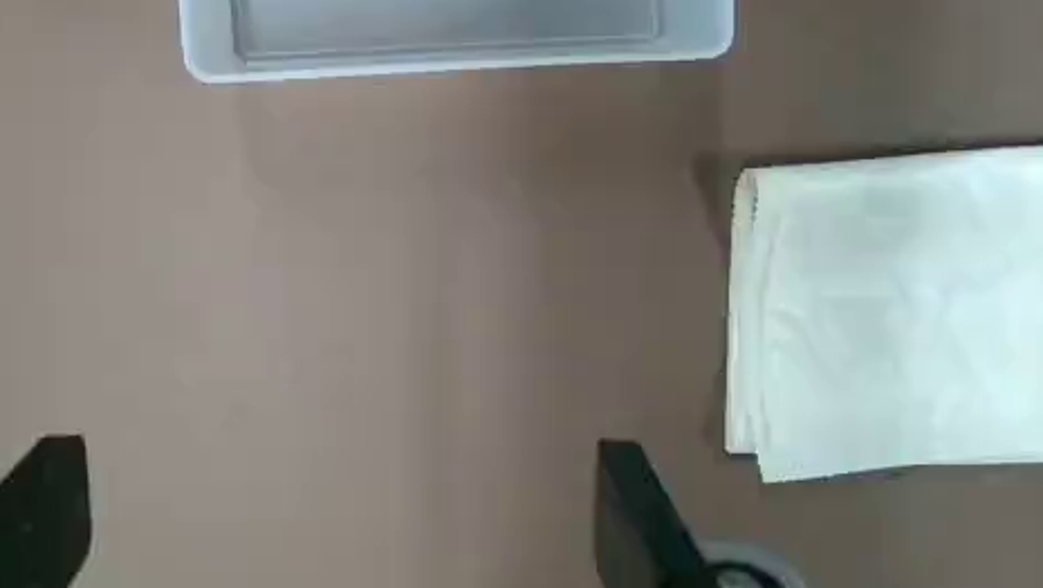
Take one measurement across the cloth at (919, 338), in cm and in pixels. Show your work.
Physical size ≈ 22.4 cm
Edge pixels: (909, 158), (927, 463)
Apparent size = sqrt((927 - 909)^2 + (463 - 158)^2) = 306 px
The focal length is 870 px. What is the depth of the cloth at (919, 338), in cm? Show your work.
Depth = focal length * physical size / apparent size = 870 * 22.4 / 306 = 63.7 cm
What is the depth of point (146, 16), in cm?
60.5
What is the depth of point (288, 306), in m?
0.629
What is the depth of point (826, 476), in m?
0.641
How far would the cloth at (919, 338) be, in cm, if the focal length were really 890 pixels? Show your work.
Depth = focal length * physical size / apparent size = 890 * 22.4 / 306 = 65.2 cm
